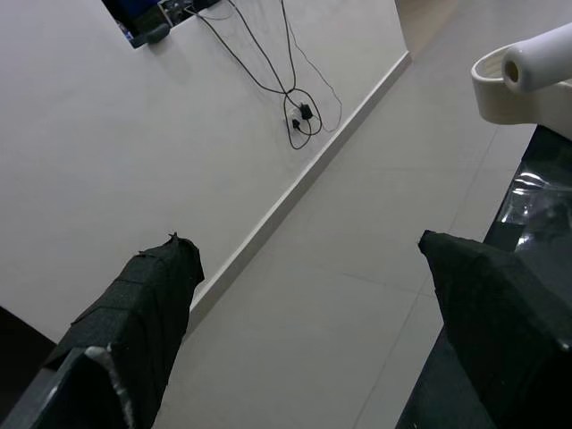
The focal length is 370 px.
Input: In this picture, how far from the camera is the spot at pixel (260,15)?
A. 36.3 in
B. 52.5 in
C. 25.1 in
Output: B
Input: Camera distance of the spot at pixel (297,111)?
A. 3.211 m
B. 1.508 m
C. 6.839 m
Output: B
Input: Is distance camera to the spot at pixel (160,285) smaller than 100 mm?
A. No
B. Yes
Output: B
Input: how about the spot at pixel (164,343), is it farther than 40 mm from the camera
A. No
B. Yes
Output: B
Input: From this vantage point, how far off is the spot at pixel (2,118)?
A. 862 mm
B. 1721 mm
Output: A
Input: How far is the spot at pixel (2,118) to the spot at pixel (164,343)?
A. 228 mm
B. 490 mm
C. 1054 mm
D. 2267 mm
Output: C
